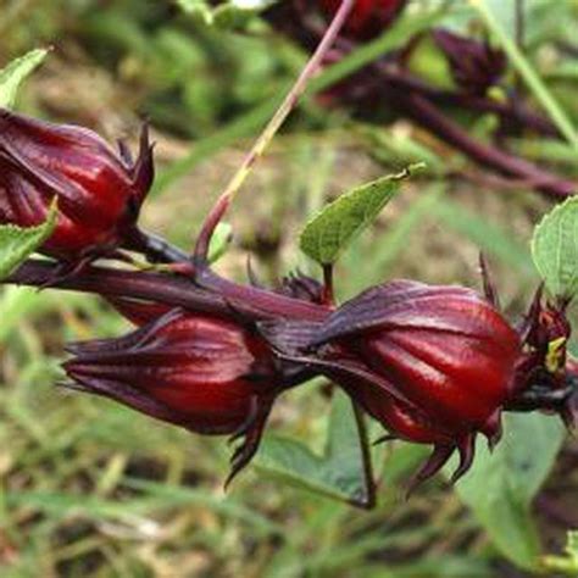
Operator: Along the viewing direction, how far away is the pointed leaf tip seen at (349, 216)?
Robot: 47.8 cm.
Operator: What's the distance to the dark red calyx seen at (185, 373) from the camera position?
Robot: 47.4 cm.
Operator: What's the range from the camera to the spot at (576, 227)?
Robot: 48.6 cm.
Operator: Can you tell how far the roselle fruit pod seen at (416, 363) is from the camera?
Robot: 45.6 cm.
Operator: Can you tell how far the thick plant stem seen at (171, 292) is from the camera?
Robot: 48.0 cm.
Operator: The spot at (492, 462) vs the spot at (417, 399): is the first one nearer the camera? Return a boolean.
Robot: False
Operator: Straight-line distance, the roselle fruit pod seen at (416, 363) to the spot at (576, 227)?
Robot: 5.3 cm.
